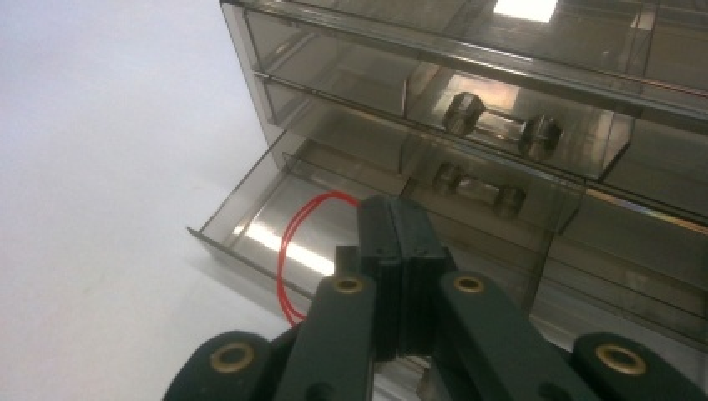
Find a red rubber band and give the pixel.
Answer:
(294, 243)

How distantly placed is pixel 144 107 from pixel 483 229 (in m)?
0.26

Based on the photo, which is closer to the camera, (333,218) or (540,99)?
(540,99)

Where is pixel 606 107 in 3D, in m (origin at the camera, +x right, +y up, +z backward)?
(0.071, 0.026, -0.100)

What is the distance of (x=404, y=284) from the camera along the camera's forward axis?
7.9cm

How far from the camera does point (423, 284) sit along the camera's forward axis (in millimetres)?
79

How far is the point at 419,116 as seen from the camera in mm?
139

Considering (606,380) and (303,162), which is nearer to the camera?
(606,380)

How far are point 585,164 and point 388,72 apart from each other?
0.07 meters

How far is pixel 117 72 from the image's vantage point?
0.30m

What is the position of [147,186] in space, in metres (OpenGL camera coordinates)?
(-0.129, 0.010, -0.227)

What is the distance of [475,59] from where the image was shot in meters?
0.11

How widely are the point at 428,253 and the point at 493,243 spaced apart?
0.12m

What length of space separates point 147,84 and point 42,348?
0.20m

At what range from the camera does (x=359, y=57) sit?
0.441 feet

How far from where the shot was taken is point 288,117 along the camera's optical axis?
0.608 ft

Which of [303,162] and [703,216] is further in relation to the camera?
[303,162]

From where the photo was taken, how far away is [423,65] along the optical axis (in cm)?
12.2
